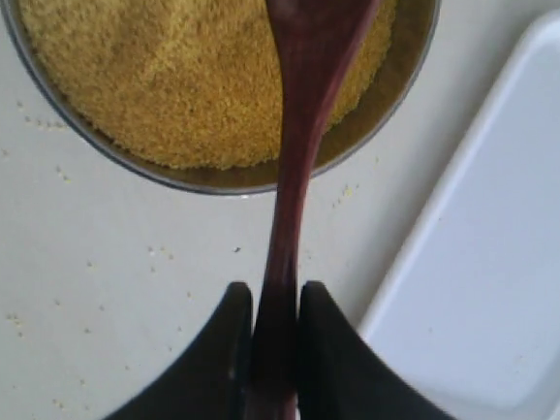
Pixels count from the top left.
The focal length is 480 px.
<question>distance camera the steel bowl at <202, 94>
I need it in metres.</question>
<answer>approximately 0.170 metres</answer>
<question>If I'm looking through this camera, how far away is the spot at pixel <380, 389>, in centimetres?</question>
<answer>approximately 7.5 centimetres</answer>
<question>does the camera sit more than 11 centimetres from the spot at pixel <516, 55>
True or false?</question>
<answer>true</answer>
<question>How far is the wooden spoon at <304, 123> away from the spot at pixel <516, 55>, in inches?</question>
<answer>approximately 7.9 inches</answer>
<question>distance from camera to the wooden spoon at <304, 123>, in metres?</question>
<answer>approximately 0.107 metres</answer>
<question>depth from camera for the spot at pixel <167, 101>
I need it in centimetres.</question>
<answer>approximately 16.5 centimetres</answer>
